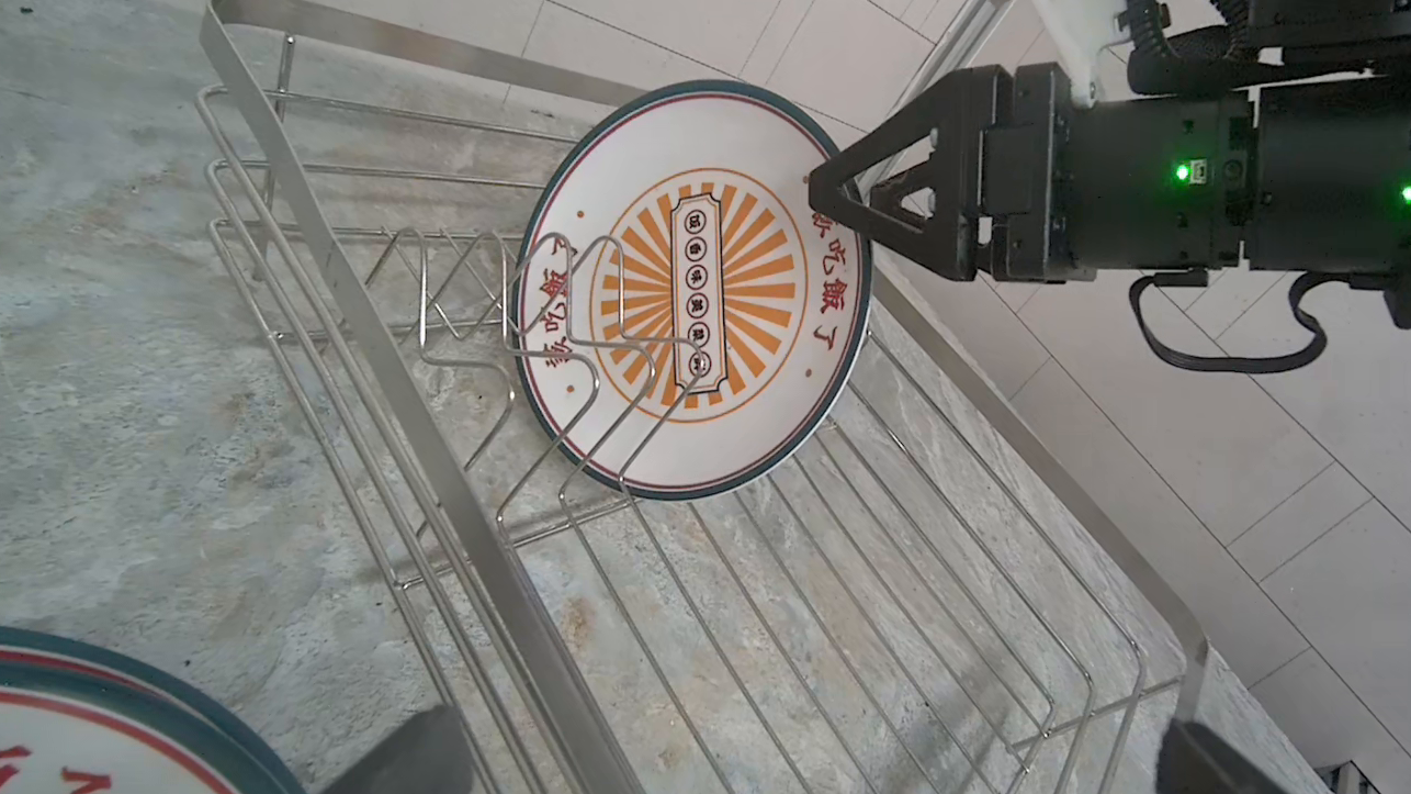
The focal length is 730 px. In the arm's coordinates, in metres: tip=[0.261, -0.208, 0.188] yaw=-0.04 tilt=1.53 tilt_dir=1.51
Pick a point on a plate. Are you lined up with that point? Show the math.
Plate: at (688, 276)
Where the gripper would land if lowered vertically: below the image
Error right in the image ≈ -0.014 m
Error up in the image ≈ 0.254 m
Image right, in the arm's axes = (cos(yaw), sin(yaw)) = (cos(-0.04), sin(-0.04)) = (0.999, -0.040)
Image up, in the arm's axes = (-sin(yaw), cos(yaw)) = (0.040, 0.999)
Move = error right × image right + error up × image up = -0.014 × (0.999, -0.040) + 0.254 × (0.040, 0.999) = (-0.004, 0.254) m
New position = tip + move = (0.261, -0.208) + (-0.004, 0.254) = (0.257, 0.046) m
Distance to move = √((-0.004)² + 0.254²) = 0.254 m
Lined up (within 0.02 m)? 0.254 ≥ 0.02, so no
